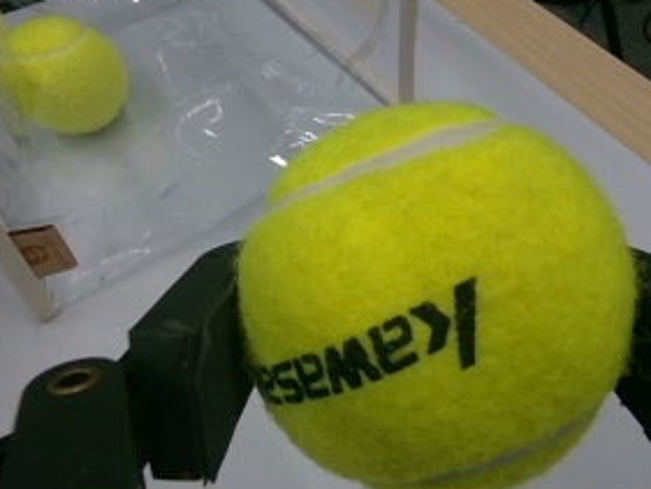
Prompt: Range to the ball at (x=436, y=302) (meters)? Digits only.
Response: 0.062

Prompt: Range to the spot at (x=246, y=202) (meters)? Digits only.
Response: 0.306

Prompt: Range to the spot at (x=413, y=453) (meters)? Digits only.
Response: 0.067

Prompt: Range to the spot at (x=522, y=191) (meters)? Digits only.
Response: 0.064

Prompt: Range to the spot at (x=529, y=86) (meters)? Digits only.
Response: 0.348

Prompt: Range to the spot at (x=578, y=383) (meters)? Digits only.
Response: 0.064

